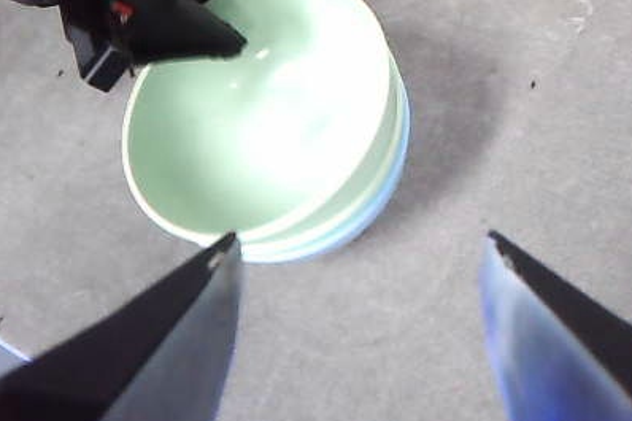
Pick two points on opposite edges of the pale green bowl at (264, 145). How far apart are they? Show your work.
True size ≈ 13.2 cm
Edge pixels: (163, 228), (372, 14)
Apparent size = sqrt((372 - 163)^2 + (228 - 14)^2) = 299 px
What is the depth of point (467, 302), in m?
0.362
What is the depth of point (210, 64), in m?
0.368
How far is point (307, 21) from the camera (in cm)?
36.1
